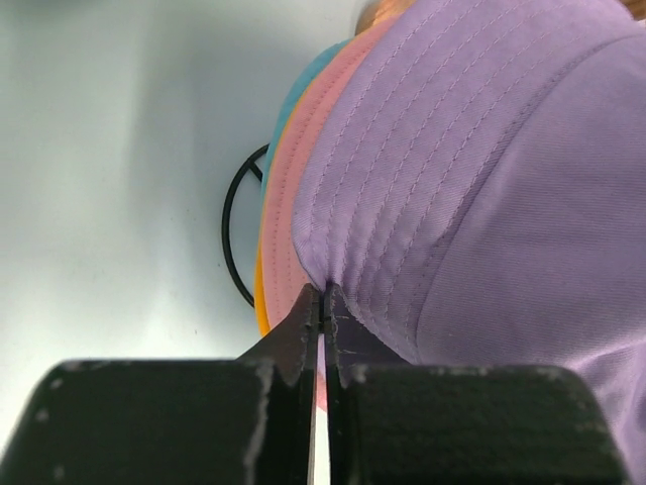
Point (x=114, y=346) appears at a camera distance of 0.214 m.
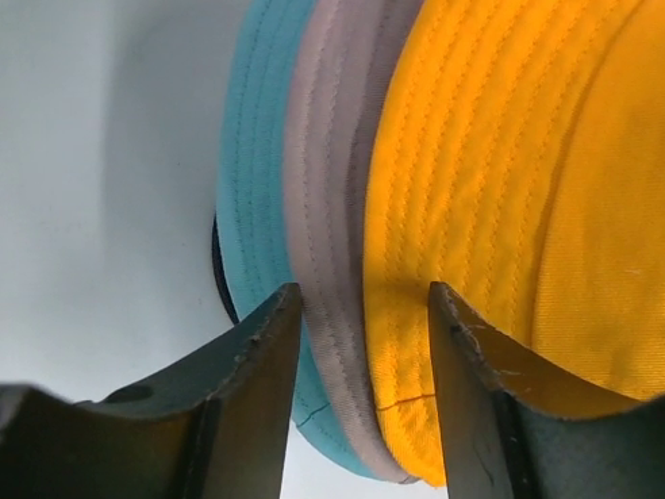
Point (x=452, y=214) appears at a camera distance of 0.141 m.
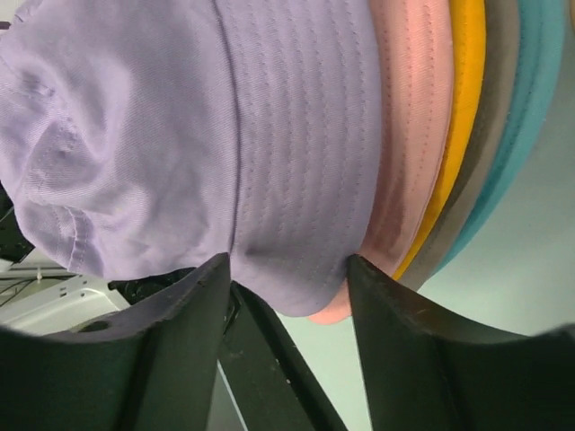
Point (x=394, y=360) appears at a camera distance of 0.082 m.
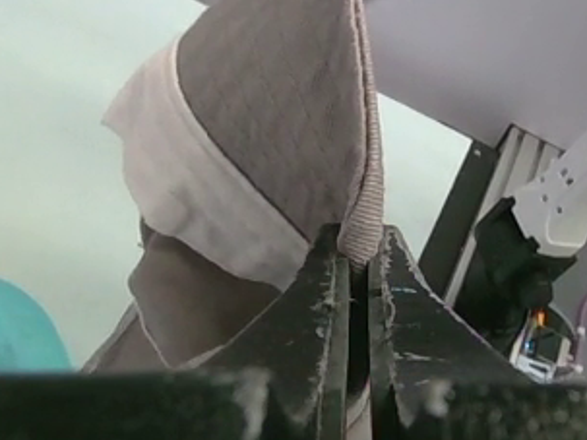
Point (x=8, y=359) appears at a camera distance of 0.444 m.
